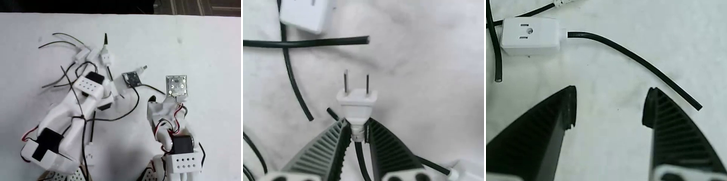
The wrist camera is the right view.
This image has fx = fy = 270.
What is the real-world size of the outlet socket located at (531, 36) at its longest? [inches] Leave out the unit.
1.9
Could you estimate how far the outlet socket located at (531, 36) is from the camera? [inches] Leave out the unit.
8.7
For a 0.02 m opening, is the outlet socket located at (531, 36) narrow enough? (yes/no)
No.
